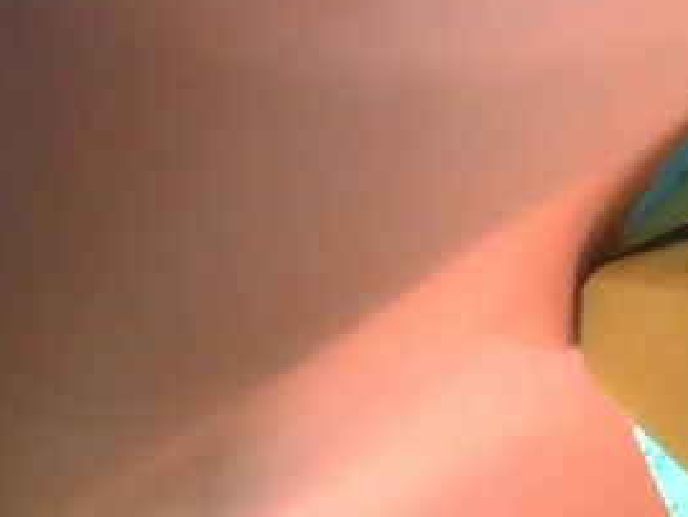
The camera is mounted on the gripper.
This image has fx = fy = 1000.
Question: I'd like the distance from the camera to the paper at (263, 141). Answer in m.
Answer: The paper at (263, 141) sits about 0.085 meters away.

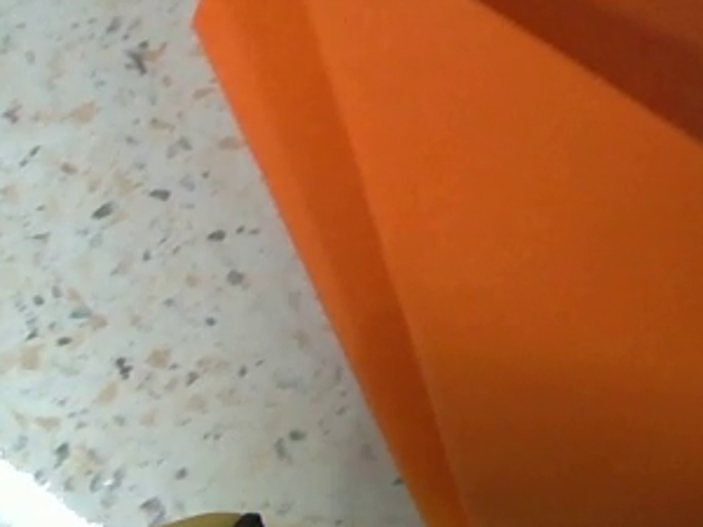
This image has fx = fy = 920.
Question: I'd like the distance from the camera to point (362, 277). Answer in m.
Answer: Point (362, 277) sits about 0.126 meters away.

